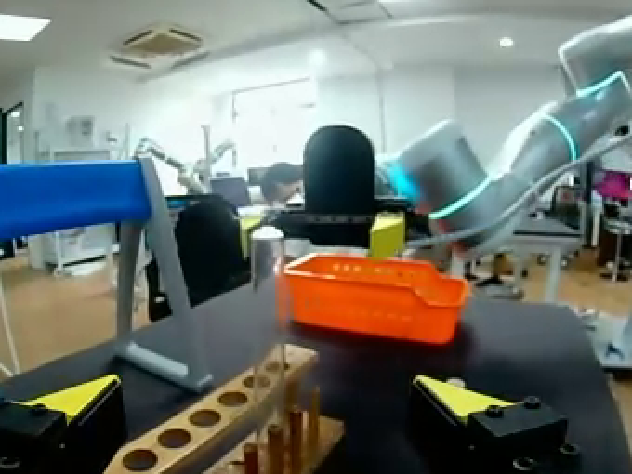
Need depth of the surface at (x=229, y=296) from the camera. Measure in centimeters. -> The camera is 77.8 cm from the surface at (x=229, y=296).
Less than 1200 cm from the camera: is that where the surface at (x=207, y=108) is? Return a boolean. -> true
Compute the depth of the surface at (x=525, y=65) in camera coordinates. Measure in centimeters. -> I'd estimate 438.8 cm.
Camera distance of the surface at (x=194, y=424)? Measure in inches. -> I'd say 9.5 in.
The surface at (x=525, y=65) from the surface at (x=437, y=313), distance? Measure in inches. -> Straight line: 206.4 in.
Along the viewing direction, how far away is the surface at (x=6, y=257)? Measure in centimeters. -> Approximately 444.2 cm.
